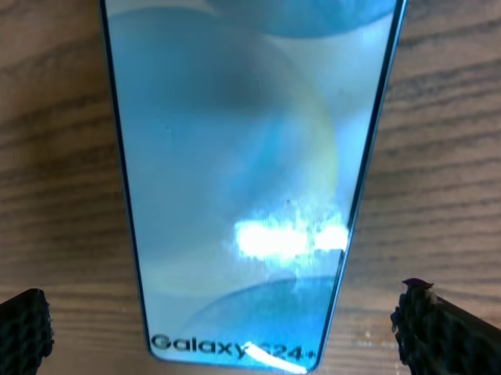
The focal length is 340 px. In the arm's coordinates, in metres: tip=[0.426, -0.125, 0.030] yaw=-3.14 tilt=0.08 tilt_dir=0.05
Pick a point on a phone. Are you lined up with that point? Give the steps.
Phone: at (248, 79)
Where the gripper would land: (217, 250)
Offset right in the image: about 0.007 m
Offset up in the image: about 0.058 m
Image right, in the arm's axes = (cos(yaw), sin(yaw)) = (cos(-3.14), sin(-3.14)) = (-1.000, -0.002)
Image up, in the arm's axes = (-sin(yaw), cos(yaw)) = (0.002, -1.000)
Move = offset right * image right + offset up * image up = 0.007 * (-1.000, -0.002) + 0.058 * (0.002, -1.000) = (-0.007, -0.058) m
New position = tip + move = (0.426, -0.125) + (-0.007, -0.058) = (0.419, -0.183) m
Distance to move = sqrt((-0.007)^2 + (-0.058)^2) = 0.058 m
Lined up (within 0.02 m)? 0.058 >= 0.02, so no
